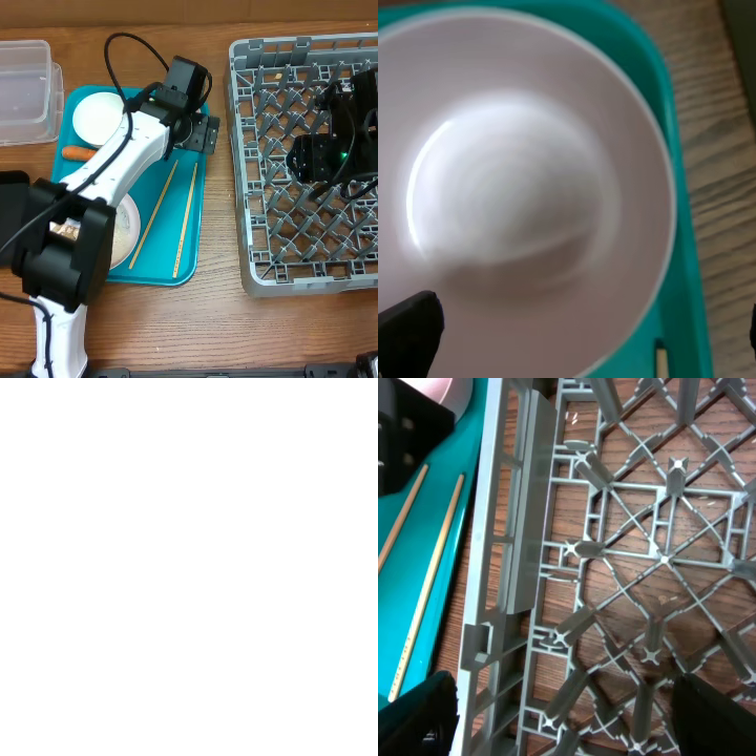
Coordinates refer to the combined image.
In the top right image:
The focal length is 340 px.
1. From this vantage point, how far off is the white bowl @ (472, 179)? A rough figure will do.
15 cm
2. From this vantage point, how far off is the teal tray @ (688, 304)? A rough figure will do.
14 cm
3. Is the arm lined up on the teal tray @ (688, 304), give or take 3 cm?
Nope
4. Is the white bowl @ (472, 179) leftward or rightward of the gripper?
Left
